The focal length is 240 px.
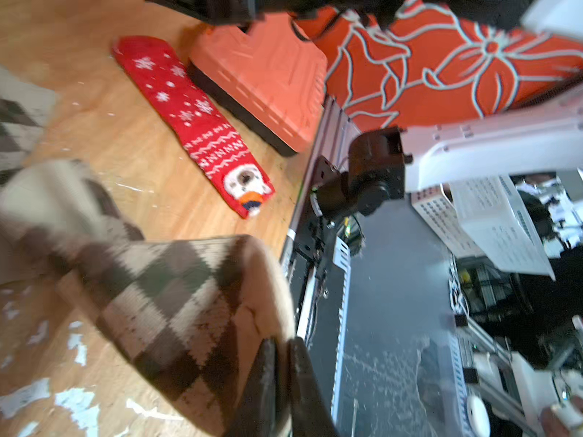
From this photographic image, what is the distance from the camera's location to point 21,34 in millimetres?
203

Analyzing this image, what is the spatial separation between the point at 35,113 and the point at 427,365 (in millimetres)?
622

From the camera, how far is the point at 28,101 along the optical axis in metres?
0.191

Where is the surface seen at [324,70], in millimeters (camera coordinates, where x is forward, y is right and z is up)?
(463, 61, 265)

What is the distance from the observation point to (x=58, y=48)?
21.9cm

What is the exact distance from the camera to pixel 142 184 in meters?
0.231

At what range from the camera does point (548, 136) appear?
0.255 m

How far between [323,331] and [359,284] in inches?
4.63

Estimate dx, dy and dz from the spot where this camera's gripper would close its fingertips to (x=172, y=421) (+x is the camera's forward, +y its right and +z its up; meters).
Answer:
(0.093, -0.088, -0.099)

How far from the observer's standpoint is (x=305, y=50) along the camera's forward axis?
44.0 cm

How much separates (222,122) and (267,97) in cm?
6.6

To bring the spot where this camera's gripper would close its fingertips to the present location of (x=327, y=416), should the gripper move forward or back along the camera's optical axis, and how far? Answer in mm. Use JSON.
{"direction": "back", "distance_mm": 34}

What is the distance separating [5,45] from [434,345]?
2.330ft

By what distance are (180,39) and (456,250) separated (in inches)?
33.01

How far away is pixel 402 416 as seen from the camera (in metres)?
0.370

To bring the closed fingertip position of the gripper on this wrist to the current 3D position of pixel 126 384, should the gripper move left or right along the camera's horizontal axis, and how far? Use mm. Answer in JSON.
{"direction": "left", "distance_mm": 117}

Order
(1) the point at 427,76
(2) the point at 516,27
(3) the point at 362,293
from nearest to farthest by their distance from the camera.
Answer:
(2) the point at 516,27
(3) the point at 362,293
(1) the point at 427,76

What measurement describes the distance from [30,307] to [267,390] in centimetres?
19.2

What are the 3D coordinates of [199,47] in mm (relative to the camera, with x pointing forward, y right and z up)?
(278, -109, 189)

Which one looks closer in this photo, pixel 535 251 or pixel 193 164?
pixel 193 164

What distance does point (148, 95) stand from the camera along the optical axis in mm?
262

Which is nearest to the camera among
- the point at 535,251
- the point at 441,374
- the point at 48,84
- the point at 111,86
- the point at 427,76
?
the point at 48,84

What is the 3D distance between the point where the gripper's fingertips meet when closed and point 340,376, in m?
0.268

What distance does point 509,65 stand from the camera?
1.606ft

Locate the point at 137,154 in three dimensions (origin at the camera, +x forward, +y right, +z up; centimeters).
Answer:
(23.7, -15.5, 6.1)

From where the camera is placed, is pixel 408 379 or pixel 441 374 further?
pixel 441 374

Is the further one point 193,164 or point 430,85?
point 430,85
